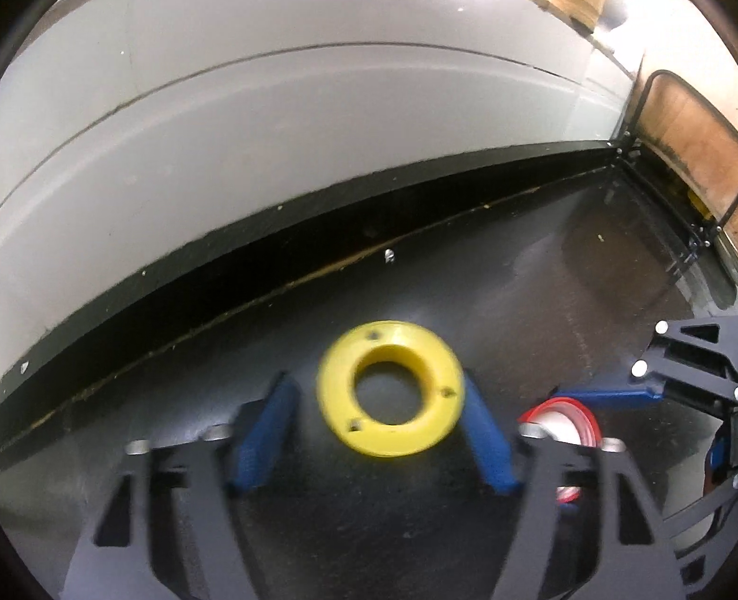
Operator: I'd like the distance from the camera to the surface at 274,104. (in mm) Roughly is fine. Digits only.
Robot: 84
Operator: For this image, determine the depth of the surface at 180,433. (in mm) Roughly is fine. Digits only.
Robot: 98
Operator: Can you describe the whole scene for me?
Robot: My gripper is over a dark, slightly shiny work surface, with a yellow ring between its blue-tipped fingers. A round red and white object is to the right, near part of another dark gripper with a blue tip. A pale wall runs along the back, and there is a black frame in front of something orange-brown at the far right.
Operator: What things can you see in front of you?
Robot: I can see a yellow ring, a round red and white object, dark gripper parts with blue tips, a black surface and a pale wall.
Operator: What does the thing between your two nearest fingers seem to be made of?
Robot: It seems to be made of hard, smooth plastic.
Operator: Out of the surface at 178,364 and the surface at 309,490, which one is the farther away?
Robot: surface at 178,364
Operator: What distance is the point @ 567,420 from the camera at? (in mm) Roughly is fine. Digits only.
Robot: 98
